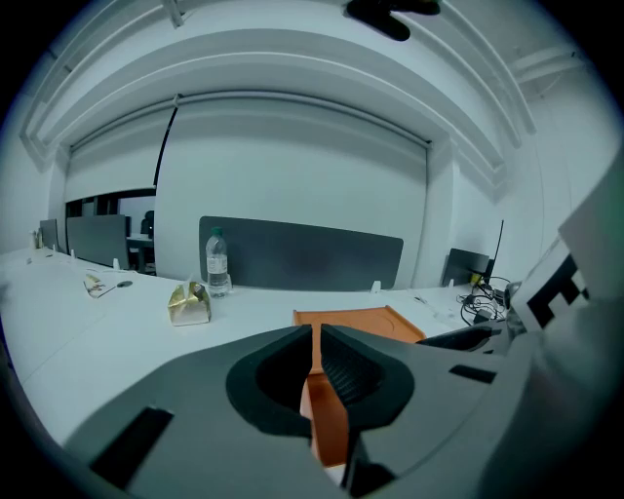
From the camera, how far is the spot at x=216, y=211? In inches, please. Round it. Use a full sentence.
Along the camera's viewing axis, the spot at x=216, y=211 is 27 inches out.

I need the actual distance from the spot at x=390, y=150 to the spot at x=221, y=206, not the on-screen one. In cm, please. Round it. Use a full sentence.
Between the spot at x=390, y=150 and the spot at x=221, y=206, the distance is 107 centimetres.

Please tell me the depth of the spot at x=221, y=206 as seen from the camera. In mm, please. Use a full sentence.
In camera coordinates, the spot at x=221, y=206 has a depth of 689 millimetres.

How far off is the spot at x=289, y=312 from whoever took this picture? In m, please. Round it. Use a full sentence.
The spot at x=289, y=312 is at a depth of 0.43 metres.

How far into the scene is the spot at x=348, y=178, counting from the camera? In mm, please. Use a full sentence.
From the lens, the spot at x=348, y=178 is about 776 millimetres away.

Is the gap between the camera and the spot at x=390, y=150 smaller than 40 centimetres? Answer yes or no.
no

